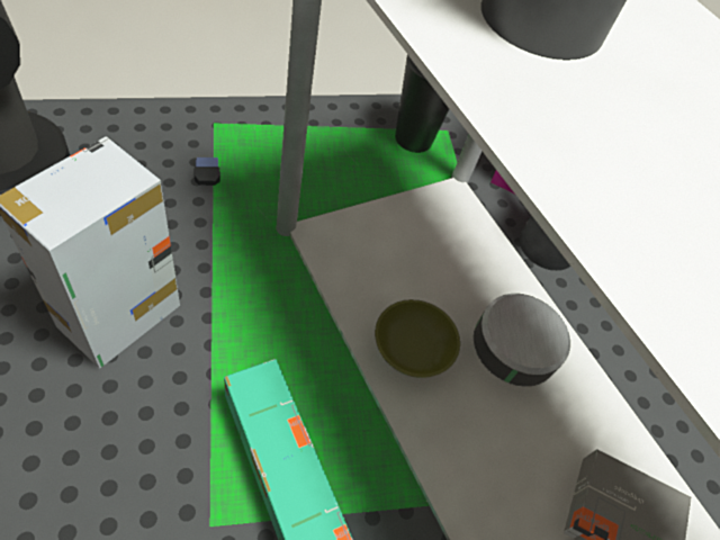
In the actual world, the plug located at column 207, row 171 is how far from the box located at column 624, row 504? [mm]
About 500 mm.
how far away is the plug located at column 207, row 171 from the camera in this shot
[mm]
About 654 mm.
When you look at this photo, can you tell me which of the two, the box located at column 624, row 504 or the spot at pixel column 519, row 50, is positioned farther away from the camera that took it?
The box located at column 624, row 504.
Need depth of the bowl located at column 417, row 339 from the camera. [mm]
About 578 mm.
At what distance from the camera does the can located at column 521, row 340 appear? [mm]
About 558 mm.
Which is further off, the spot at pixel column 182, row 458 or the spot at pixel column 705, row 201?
The spot at pixel column 182, row 458.
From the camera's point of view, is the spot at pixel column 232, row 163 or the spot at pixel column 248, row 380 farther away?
The spot at pixel column 232, row 163.
